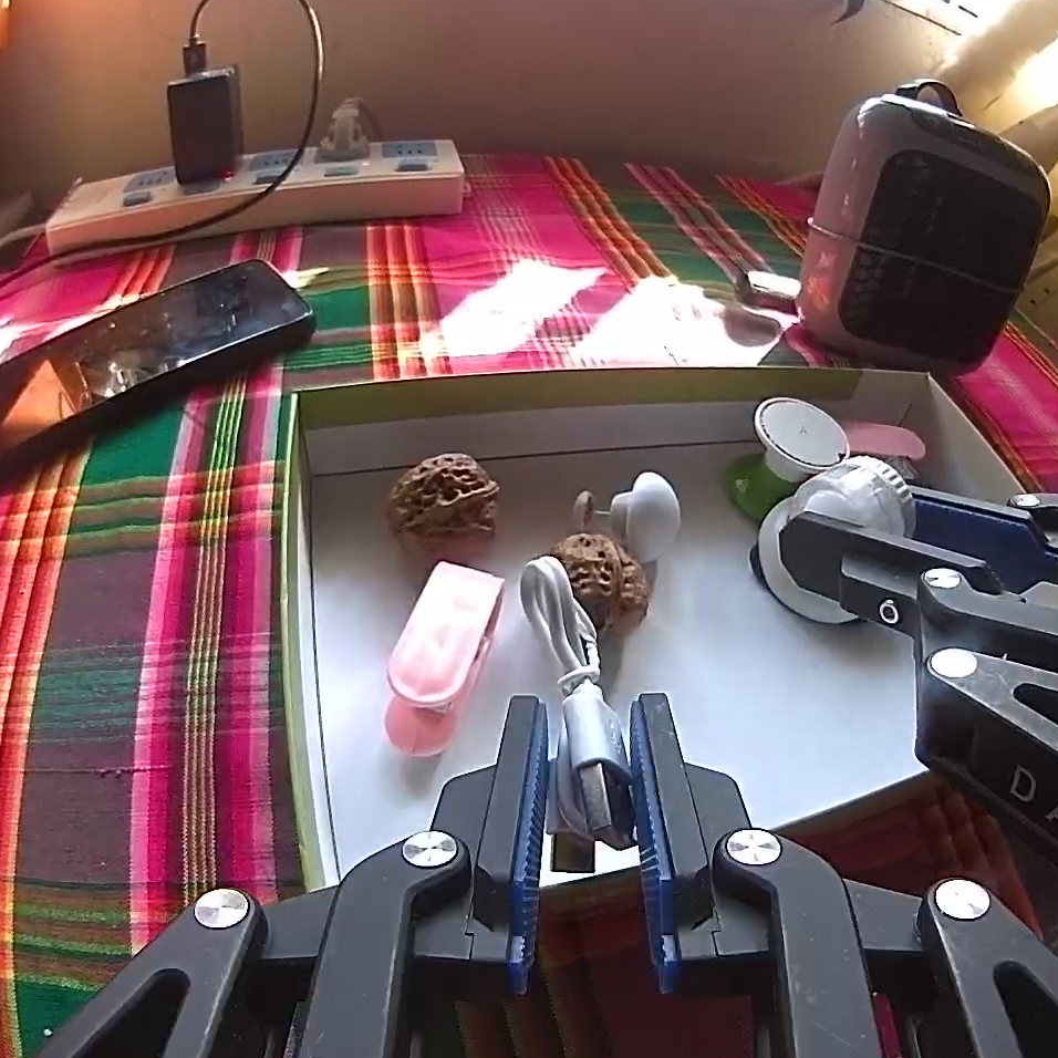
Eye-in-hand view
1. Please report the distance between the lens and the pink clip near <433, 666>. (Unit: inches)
Looks like 5.7 inches.
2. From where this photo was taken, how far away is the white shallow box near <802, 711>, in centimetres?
The depth is 18.1 centimetres.
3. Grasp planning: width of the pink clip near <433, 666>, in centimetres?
Maybe 1.9 centimetres.
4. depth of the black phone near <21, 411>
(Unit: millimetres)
The depth is 194 millimetres.
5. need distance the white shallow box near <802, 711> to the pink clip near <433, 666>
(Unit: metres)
It comes to 0.103 metres.
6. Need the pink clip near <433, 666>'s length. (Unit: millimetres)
It measures roughly 47 millimetres.
